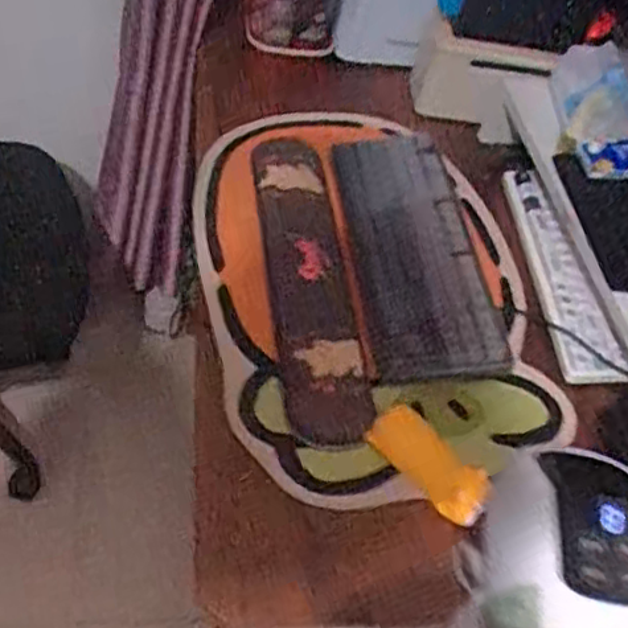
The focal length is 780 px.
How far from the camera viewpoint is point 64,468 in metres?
1.345

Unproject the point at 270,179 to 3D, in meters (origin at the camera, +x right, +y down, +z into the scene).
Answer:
(-0.052, -0.161, 0.924)

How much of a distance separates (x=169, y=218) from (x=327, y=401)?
30.17 inches

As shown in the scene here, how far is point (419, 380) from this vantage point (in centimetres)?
80.2

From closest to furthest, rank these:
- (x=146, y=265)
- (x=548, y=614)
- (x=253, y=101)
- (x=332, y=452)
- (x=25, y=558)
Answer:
(x=548, y=614), (x=332, y=452), (x=253, y=101), (x=25, y=558), (x=146, y=265)

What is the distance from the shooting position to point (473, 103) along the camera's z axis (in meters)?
1.070

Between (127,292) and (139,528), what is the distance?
1.580 feet

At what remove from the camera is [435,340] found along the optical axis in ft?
2.681

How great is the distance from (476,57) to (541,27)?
86 millimetres

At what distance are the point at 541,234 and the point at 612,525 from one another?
1.838 feet

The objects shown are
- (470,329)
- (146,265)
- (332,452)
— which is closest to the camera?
(332,452)

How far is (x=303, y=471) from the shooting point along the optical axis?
73.3 cm

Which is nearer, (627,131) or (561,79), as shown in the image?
(627,131)

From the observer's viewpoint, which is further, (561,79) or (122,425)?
(122,425)

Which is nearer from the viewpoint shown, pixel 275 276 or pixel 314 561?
pixel 314 561

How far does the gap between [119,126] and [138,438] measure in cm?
53.9

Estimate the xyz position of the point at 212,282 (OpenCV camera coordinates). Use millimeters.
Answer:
(-114, -35, 859)

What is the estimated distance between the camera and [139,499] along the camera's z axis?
136.5 centimetres

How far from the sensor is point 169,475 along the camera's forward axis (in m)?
1.363

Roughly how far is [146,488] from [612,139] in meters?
0.931

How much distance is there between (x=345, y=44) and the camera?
1.134 m

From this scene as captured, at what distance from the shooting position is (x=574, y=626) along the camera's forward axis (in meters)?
0.420

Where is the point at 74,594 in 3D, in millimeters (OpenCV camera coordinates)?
(-422, 495, 1354)
